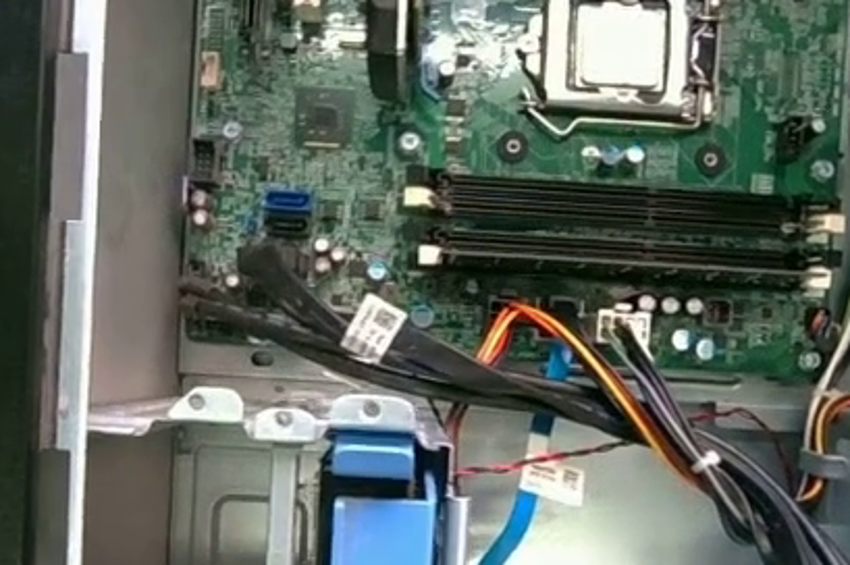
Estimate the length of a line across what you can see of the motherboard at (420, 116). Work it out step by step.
True span ≈ 24.4 cm
Opposite edges: (193, 106), (841, 136)
Span in pixels = √((841 - 193)² + (136 - 106)²) = 649 px
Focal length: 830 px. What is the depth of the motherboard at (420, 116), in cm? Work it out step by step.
Depth = focal length · true span / span in pixels = 830 · 24.4 / 649 = 31.2 cm
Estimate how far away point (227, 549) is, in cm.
32.5
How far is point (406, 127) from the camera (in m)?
0.306
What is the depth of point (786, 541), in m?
0.242
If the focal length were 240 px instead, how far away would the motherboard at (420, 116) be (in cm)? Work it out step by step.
Depth = focal length · true span / span in pixels = 240 · 24.4 / 649 = 9.0 cm
